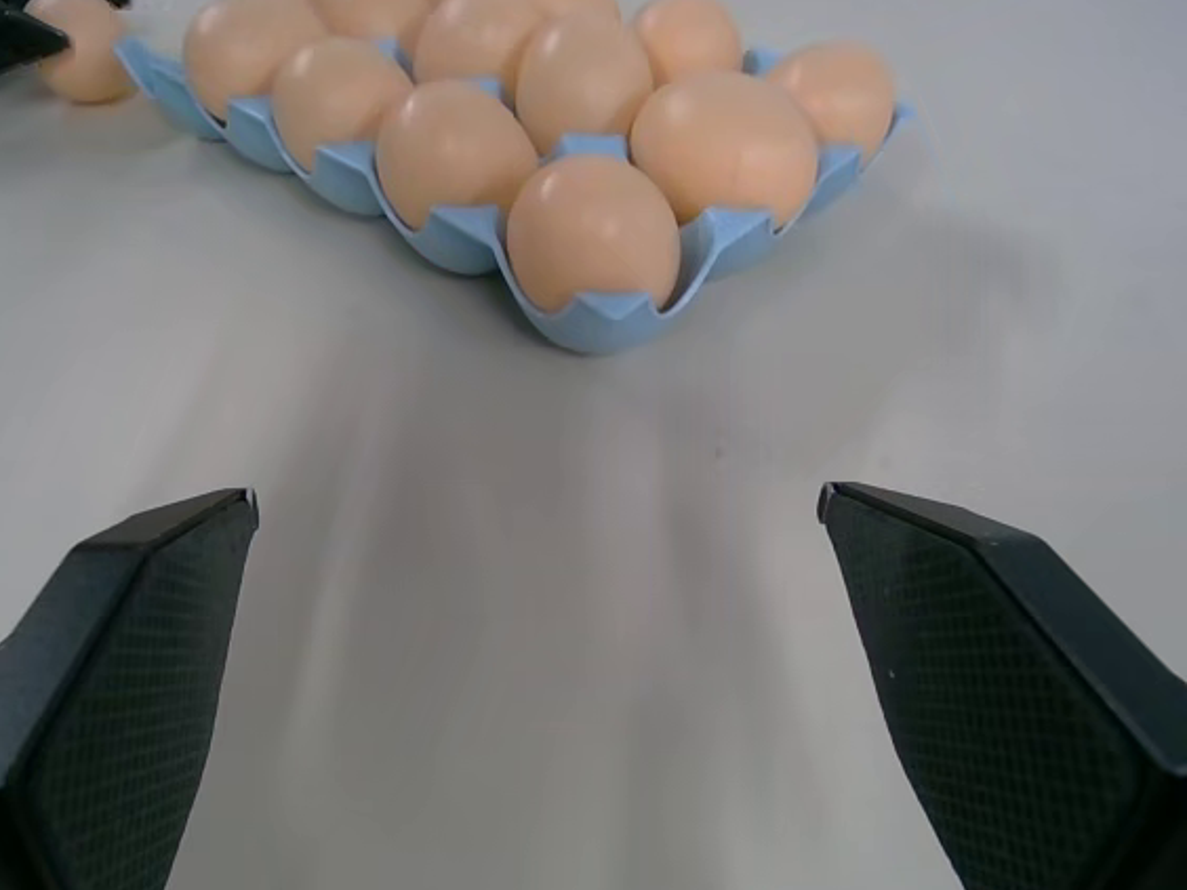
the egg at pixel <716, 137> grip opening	1.8 inches
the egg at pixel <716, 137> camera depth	8.2 inches
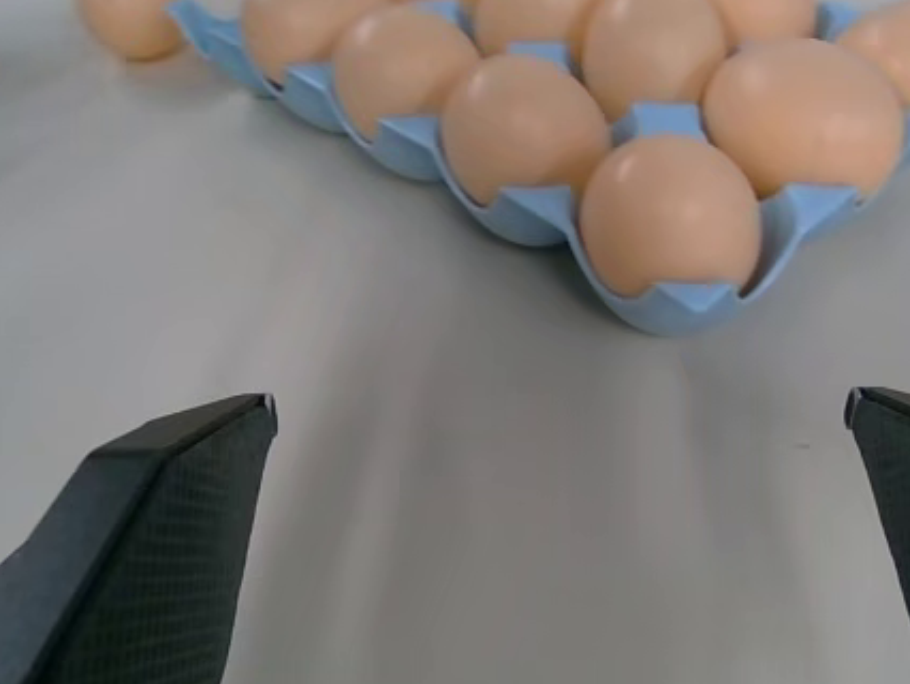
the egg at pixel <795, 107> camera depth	8.0 inches
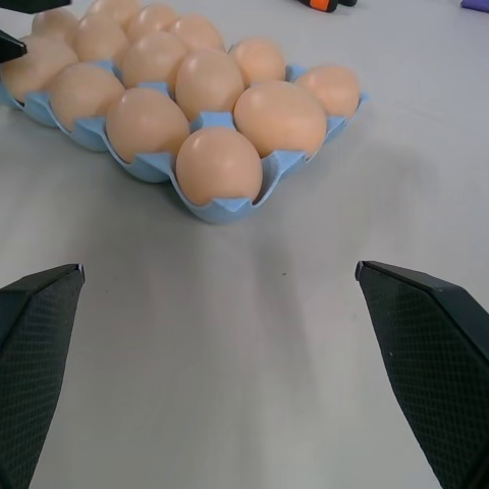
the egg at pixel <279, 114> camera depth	8.0 inches
